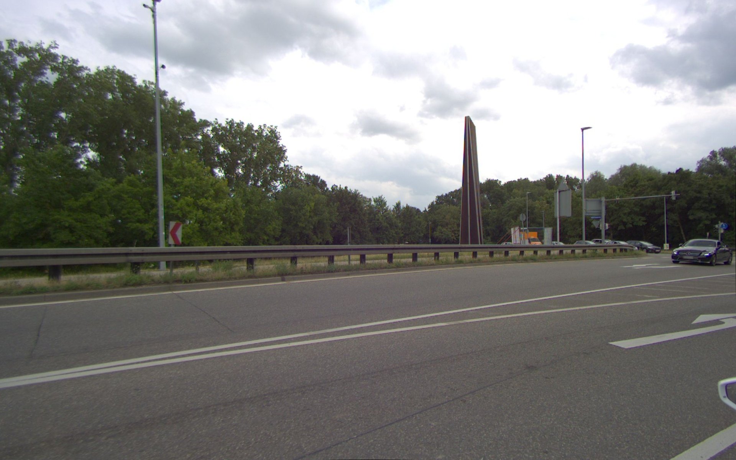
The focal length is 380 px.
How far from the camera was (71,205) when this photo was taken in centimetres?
3497

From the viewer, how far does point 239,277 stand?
8.93 metres

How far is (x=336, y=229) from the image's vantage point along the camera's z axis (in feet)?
251

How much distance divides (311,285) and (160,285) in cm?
308

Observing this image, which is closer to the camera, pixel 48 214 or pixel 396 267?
pixel 396 267

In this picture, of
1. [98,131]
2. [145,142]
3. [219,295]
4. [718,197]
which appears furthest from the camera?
[145,142]

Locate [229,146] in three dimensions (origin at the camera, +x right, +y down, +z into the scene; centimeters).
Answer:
(-2829, -1659, 7573)

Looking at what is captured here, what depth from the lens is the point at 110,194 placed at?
4572cm

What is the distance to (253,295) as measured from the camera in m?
7.15

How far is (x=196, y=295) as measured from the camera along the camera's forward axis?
6968 mm

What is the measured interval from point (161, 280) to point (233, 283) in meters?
1.43

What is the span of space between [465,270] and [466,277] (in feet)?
6.14

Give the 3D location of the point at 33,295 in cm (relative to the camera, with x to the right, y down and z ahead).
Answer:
(-568, 101, 637)

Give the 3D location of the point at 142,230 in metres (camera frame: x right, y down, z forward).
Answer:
(-28.32, -0.32, 46.78)

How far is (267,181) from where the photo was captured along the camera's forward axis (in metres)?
77.9

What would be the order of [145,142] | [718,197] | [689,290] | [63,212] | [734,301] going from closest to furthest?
[734,301], [689,290], [63,212], [718,197], [145,142]

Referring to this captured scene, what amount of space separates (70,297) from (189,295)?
1819mm

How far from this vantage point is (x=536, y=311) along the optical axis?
6.64 m

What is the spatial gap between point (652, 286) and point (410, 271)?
22.4 ft

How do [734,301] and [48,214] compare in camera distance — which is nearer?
[734,301]

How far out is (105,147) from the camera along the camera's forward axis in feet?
210

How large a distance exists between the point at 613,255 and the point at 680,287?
14.9 metres
